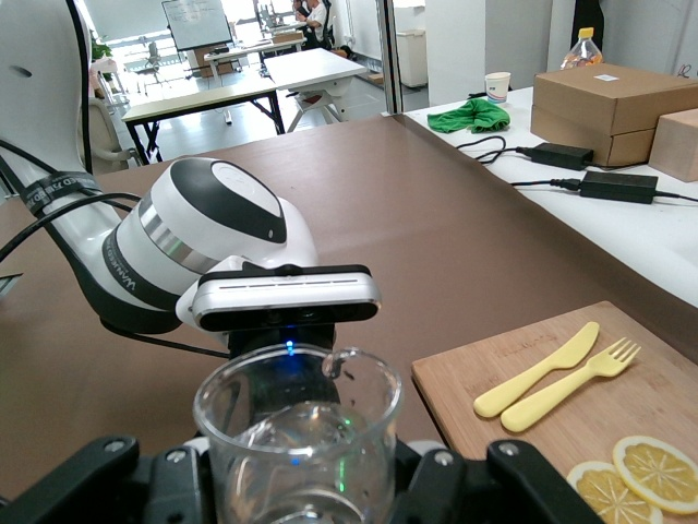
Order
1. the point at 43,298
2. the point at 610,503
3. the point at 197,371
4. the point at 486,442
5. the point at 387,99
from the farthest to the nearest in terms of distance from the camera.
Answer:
the point at 387,99, the point at 43,298, the point at 197,371, the point at 486,442, the point at 610,503

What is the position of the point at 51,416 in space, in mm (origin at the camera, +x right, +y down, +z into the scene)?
(-337, 171, 469)

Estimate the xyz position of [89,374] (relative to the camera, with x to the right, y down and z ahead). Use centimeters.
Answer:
(-32.4, 13.7, 51.8)

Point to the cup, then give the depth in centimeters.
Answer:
[297,438], 13.2 centimeters

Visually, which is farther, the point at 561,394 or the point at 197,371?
the point at 197,371

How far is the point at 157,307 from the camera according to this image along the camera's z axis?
35.8 centimetres

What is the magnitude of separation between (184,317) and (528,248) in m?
0.48

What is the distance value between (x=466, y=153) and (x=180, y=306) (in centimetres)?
81.5

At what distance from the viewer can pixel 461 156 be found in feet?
3.09

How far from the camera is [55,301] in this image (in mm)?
677

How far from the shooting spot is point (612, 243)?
23.40 inches

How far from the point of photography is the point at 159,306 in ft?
1.17

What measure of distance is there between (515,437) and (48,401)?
512 millimetres

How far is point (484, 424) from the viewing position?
363mm

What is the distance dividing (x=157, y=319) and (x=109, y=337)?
271mm

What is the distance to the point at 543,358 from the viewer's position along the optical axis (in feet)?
1.35

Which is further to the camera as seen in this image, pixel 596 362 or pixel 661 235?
pixel 661 235

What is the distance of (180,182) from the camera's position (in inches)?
12.95
